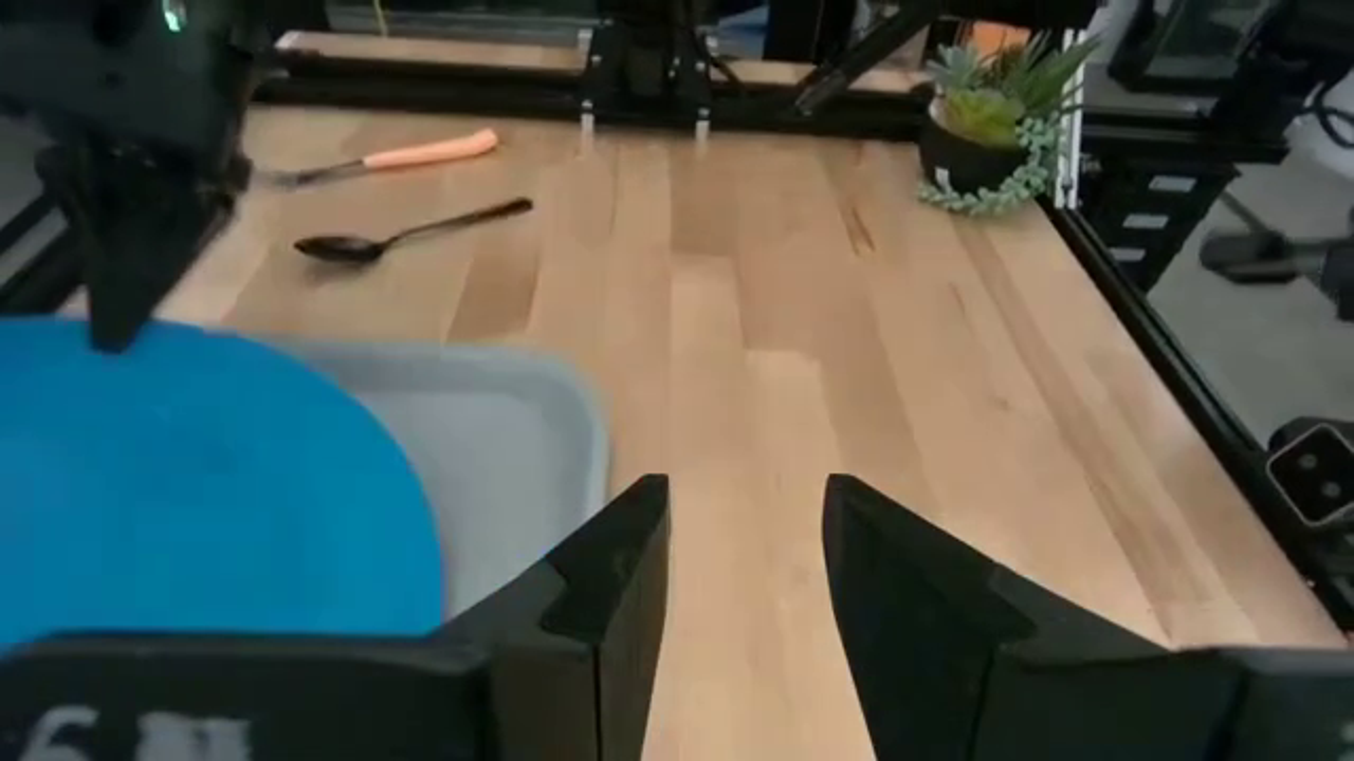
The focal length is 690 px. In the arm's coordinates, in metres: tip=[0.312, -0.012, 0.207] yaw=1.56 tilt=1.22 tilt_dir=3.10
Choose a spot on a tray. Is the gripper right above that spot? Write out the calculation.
Tray: pixel (487, 411)
Where the gripper would land: below the picture
Error right in the picture ≈ -0.108 m
Error up in the picture ≈ 0.222 m
Picture right, in the arm's axes = (cos(yaw), sin(yaw)) = (cos(1.56), sin(1.56)) = (0.011, 1.000)
Picture up, in the arm's axes = (-sin(yaw), cos(yaw)) = (-1.000, 0.011)
Move = error right * picture right + error up * picture up = -0.108 * (0.011, 1.000) + 0.222 * (-1.000, 0.011) = (-0.223, -0.106) m
Target = tip + move = (0.312, -0.012) + (-0.223, -0.106) = (0.089, -0.118) m
Length of the move = sqrt((-0.223)^2 + (-0.106)^2) = 0.247 m
Lined up (within 0.02 m)? 0.247 >= 0.02, so no
